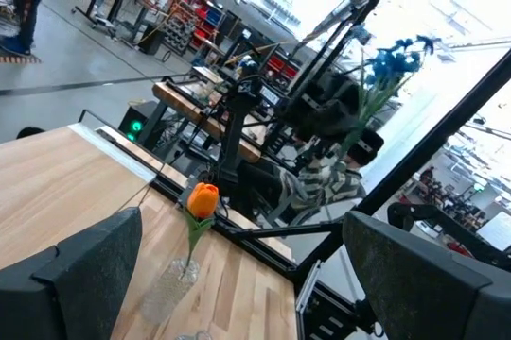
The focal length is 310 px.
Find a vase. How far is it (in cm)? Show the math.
Position in the image: (174, 283)
Endpoints: (157, 280), (181, 299)
Size in the image = sqrt((181 - 157)**2 + (299 - 280)**2) = 31 px
Physical size ~ 5.2 cm
Distance from the camera = focal length * physical size / size in the image = 310 * 5.2 / 31 = 52.0 cm
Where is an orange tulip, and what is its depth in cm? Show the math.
Position in the image: (203, 197)
Endpoints: (190, 194), (215, 207)
Size in the image = sqrt((215 - 190)**2 + (207 - 194)**2) = 28 px
Physical size ~ 3.5 cm
Distance from the camera = focal length * physical size / size in the image = 310 * 3.5 / 28 = 38.8 cm
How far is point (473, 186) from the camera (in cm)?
420.2
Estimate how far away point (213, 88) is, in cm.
225.1
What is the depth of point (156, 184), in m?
0.892
